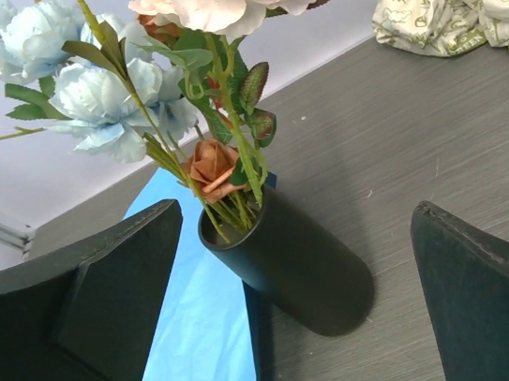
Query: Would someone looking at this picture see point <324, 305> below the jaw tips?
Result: yes
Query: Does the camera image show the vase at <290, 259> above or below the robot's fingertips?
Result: below
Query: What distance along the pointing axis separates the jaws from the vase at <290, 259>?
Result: 7.5 cm
